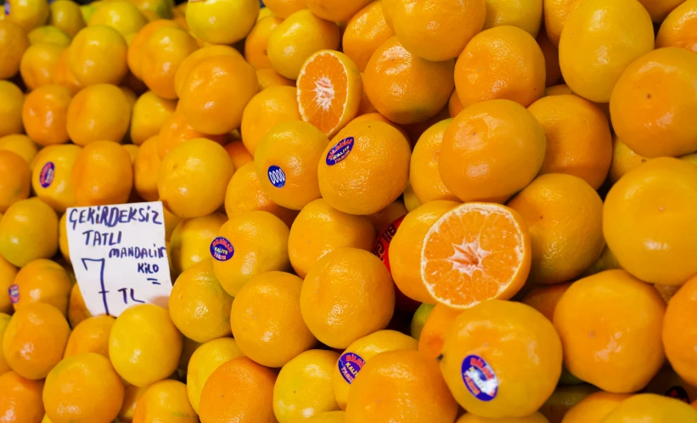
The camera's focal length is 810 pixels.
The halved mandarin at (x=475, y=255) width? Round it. 0.06 m
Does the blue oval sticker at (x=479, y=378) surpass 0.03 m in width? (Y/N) N
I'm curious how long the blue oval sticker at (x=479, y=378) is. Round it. 0.03 m
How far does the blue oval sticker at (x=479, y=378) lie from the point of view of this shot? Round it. 0.43 m
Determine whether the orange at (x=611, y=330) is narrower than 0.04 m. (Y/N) N
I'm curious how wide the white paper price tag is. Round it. 0.09 m
